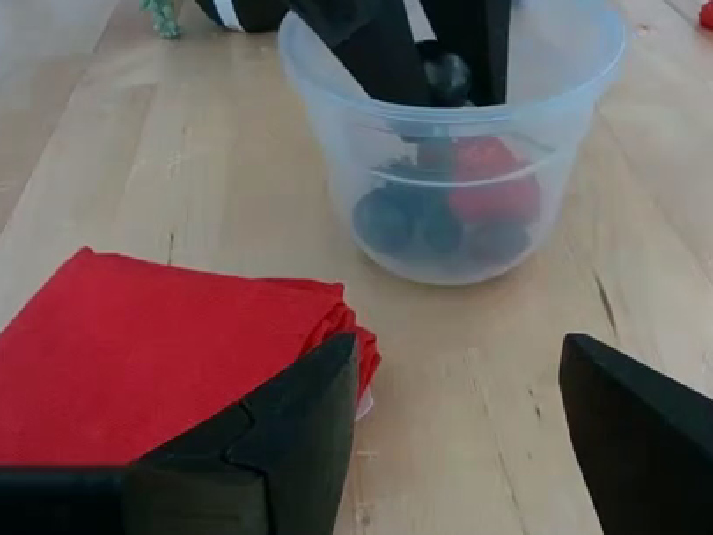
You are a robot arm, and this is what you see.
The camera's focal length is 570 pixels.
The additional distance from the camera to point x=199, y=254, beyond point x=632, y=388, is 16.3 cm.
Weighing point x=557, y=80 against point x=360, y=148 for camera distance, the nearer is point x=360, y=148.
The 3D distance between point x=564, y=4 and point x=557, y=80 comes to 2.4 cm.
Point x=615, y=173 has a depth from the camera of 25.4 cm.
